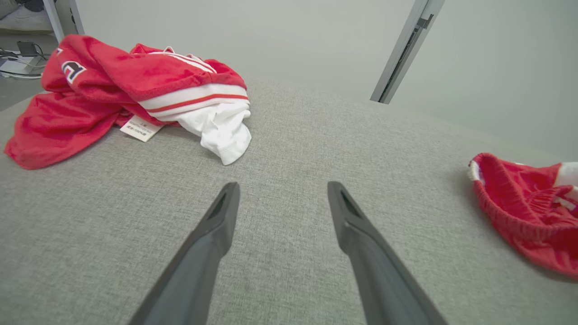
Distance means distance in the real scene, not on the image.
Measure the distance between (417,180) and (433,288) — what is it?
11.0 cm

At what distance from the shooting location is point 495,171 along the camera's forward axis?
0.207 meters

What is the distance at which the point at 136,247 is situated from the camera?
0.445 ft

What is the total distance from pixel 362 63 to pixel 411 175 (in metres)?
0.553

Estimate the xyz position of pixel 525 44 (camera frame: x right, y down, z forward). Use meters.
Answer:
(0.645, -0.353, 0.555)

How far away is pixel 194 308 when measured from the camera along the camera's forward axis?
0.202 ft

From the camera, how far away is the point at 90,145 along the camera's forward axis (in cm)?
18.0

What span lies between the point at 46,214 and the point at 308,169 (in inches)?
7.62

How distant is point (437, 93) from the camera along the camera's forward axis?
683 millimetres

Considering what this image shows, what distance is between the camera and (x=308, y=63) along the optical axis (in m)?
0.678

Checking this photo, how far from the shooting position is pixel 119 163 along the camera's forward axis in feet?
0.575

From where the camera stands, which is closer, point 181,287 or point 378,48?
point 181,287

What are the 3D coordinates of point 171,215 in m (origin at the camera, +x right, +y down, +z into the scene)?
(-0.081, 0.029, 0.153)

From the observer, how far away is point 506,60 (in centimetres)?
58.9

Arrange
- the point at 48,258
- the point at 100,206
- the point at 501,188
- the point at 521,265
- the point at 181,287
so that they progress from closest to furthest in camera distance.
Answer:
the point at 181,287, the point at 48,258, the point at 100,206, the point at 521,265, the point at 501,188

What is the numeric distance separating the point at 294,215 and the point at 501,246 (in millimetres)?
185

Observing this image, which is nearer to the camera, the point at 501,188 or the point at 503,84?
the point at 501,188
